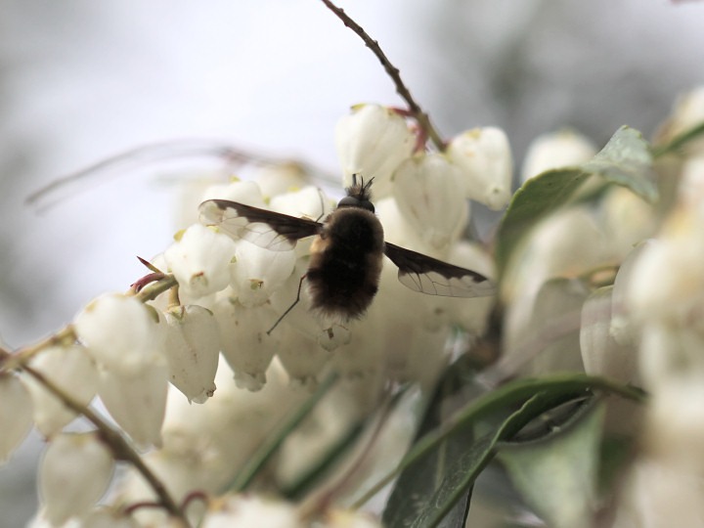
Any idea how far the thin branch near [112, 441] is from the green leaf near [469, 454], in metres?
~0.026 m
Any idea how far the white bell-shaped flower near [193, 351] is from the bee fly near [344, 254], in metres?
~0.014 m
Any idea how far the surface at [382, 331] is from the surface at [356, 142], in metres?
~0.017 m
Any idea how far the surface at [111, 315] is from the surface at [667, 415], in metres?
~0.040 m
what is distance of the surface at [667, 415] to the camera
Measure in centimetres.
Roughly 9.8 cm.
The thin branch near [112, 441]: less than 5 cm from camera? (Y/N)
N.
